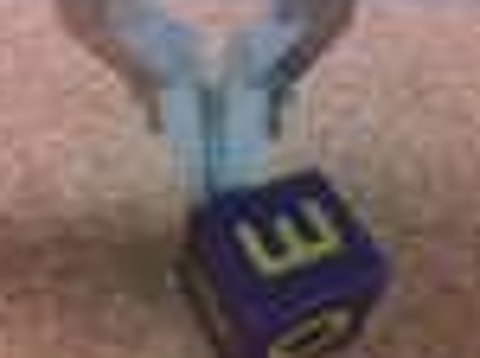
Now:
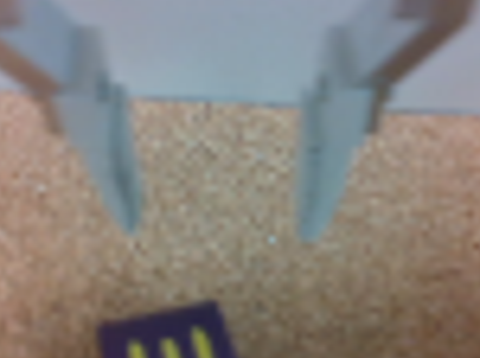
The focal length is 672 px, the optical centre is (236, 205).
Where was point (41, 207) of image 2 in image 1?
[100, 106]
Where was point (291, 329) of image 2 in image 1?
[397, 225]
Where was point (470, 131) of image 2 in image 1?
out of view
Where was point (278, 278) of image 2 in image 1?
[374, 173]
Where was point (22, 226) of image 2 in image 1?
[81, 126]
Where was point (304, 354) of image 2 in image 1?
[416, 251]
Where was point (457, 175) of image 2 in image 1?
out of view
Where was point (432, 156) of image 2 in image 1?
out of view
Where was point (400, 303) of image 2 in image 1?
out of view
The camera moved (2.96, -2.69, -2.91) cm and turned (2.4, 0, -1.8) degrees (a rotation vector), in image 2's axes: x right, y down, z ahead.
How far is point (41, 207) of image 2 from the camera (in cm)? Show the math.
Match in image 1: (100, 106)
Lens distortion: small
Without the rotation = (100, 106) rotated by (-2.4, 0, 1.8) degrees = (103, 130)
Disparity in y = 130 - 207 = -77 px
Pixels from centre = 130 - 205 = -75 px
Depth = (focal length * move down - pixels from centre * move ahead) / disparity = (672 * (-2.69) - (-75) * (-2.91)) / (-77) = (-1807.68 - 218.25) / (-77) = -2025.93 / (-77) = 26.3 cm
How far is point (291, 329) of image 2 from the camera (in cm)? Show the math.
Match in image 1: (397, 225)
Lens distortion: small
Without the rotation = (397, 225) rotated by (-2.4, 0, 1.8) degrees = (396, 258)
Disparity in x = 396 - 291 = 105 px
Pixels from centre = 396 - 236 = 160 px
Depth = (focal length * move right - pixels from centre * move ahead) / disparity = (672 * 2.96 - 160 * (-2.91)) / 105 = (1989.12 - (-465.6)) / 105 = 2454.72 / 105 = 23.4 cm
